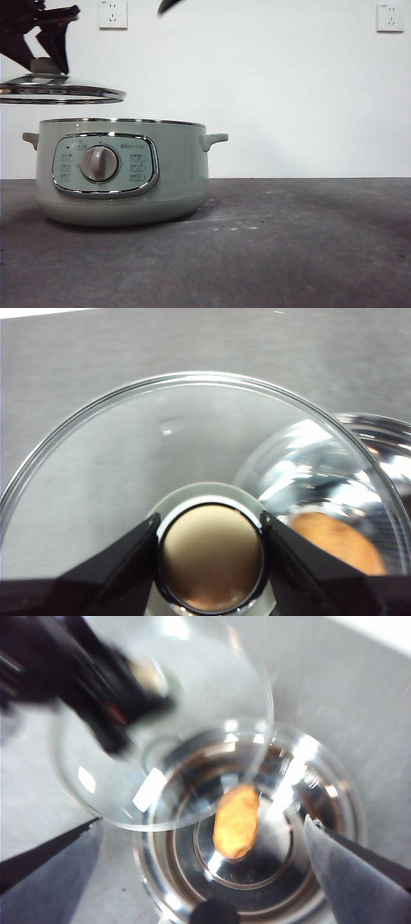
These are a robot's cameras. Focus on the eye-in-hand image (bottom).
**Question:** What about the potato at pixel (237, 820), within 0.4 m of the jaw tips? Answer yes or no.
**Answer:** yes

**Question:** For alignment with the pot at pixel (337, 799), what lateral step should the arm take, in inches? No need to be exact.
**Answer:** 5 in to the right

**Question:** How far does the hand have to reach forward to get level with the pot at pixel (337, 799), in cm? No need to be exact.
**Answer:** 16 cm

